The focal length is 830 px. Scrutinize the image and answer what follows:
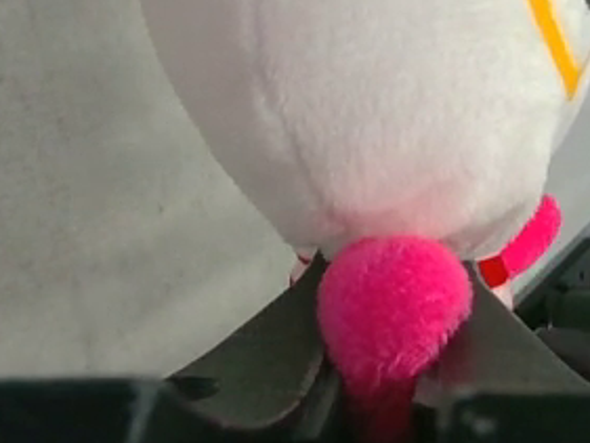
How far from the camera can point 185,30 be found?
101 millimetres

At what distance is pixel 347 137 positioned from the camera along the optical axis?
0.313ft

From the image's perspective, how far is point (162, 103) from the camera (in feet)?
1.032

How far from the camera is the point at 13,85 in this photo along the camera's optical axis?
0.892ft

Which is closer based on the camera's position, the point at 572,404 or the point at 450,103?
the point at 572,404

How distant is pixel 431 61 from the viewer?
0.304ft

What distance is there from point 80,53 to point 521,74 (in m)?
0.220

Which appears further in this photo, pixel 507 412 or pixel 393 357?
pixel 393 357

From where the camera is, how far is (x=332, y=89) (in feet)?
0.308

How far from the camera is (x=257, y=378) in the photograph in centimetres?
8.0

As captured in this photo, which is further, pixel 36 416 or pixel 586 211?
pixel 586 211

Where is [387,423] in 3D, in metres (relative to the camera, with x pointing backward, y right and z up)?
(-0.041, 0.005, -0.010)

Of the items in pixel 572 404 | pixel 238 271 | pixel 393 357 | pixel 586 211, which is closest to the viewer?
pixel 572 404

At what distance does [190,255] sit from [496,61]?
24.4 centimetres

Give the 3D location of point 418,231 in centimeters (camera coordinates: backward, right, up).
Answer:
(-10.0, 1.5, -0.1)

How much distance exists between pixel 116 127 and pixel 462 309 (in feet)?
0.742

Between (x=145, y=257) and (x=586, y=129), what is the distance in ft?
1.391

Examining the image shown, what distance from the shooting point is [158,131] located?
314mm

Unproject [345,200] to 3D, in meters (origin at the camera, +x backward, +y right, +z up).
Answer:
(-0.099, 0.006, 0.003)

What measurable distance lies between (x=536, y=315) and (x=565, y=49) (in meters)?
0.480

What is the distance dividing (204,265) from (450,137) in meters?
0.246

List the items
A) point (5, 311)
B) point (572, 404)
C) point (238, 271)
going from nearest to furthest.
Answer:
point (572, 404) < point (5, 311) < point (238, 271)

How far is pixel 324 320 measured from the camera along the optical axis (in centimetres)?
9.2
